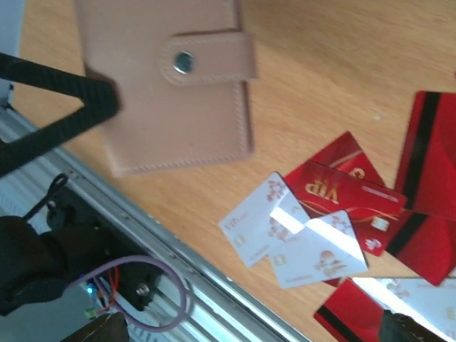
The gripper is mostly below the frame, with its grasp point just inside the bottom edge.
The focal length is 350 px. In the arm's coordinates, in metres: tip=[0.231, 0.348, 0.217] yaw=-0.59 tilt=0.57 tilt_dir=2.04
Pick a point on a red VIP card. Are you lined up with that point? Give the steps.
Red VIP card: at (452, 126)
Going straight down, the gripper lands at: (381, 208)
Gap right in the image ~ 0.044 m
Gap up in the image ~ 0.062 m
Image right, in the arm's axes = (cos(yaw), sin(yaw)) = (cos(-0.59), sin(-0.59)) = (0.831, -0.556)
Image up, in the arm's axes = (-sin(yaw), cos(yaw)) = (0.556, 0.831)
Move = gap right * image right + gap up * image up = 0.044 * (0.831, -0.556) + 0.062 * (0.556, 0.831) = (0.071, 0.027) m
Goal = tip + move = (0.231, 0.348) + (0.071, 0.027) = (0.302, 0.375) m
Length of the move = sqrt(0.071**2 + 0.027**2) = 0.076 m
Lined up (within 0.02 m)? 0.076 >= 0.02, so no
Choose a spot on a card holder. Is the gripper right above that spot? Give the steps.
Card holder: at (177, 55)
Going straight down, the gripper lands at: (381, 208)
Gap right in the image ~ -0.071 m
Gap up in the image ~ 0.091 m
Image right, in the arm's axes = (cos(yaw), sin(yaw)) = (cos(-0.59), sin(-0.59)) = (0.831, -0.556)
Image up, in the arm's axes = (-sin(yaw), cos(yaw)) = (0.556, 0.831)
Move = gap right * image right + gap up * image up = -0.071 * (0.831, -0.556) + 0.091 * (0.556, 0.831) = (-0.008, 0.115) m
Goal = tip + move = (0.231, 0.348) + (-0.008, 0.115) = (0.223, 0.463) m
Length of the move = sqrt((-0.008)**2 + 0.115**2) = 0.115 m
Lined up (within 0.02 m)? 0.115 >= 0.02, so no
